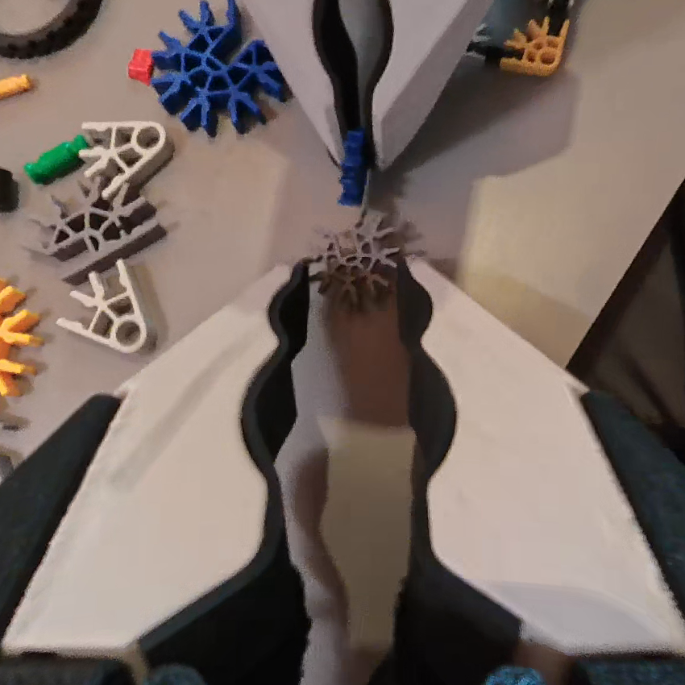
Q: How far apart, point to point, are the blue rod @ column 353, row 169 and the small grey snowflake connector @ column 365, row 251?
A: About 1.9 cm
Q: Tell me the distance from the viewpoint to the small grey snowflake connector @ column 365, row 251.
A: About 15.6 cm
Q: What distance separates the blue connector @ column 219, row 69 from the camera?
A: About 17.3 cm
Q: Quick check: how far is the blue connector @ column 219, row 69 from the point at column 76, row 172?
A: About 4.8 cm
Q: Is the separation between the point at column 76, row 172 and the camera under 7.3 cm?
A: No
